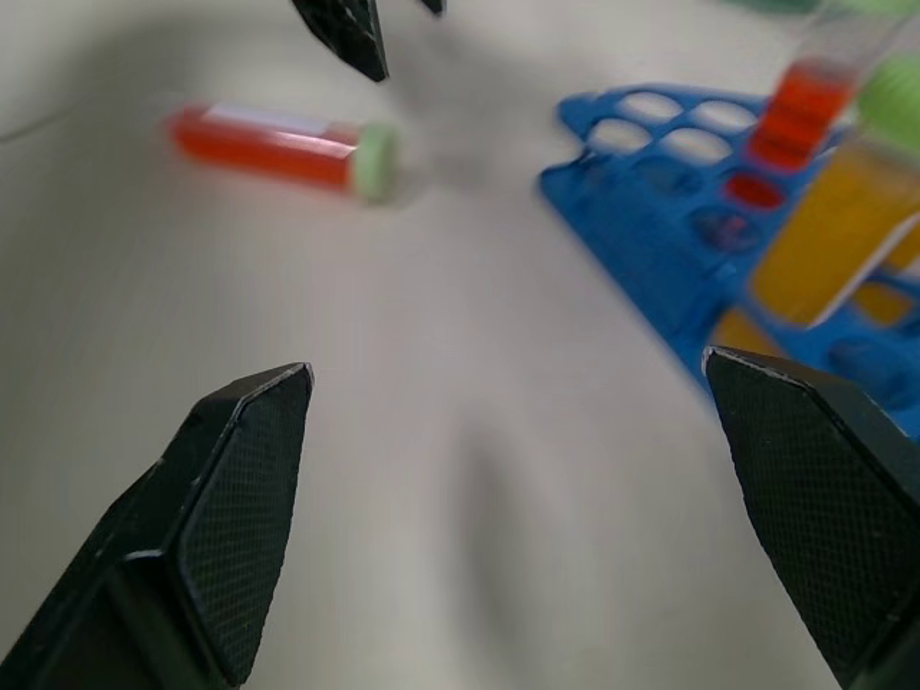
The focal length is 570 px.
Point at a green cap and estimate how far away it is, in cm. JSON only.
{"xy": [375, 154], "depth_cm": 24.8}
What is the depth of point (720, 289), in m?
0.198
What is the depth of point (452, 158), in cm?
29.7
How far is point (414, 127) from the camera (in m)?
0.310
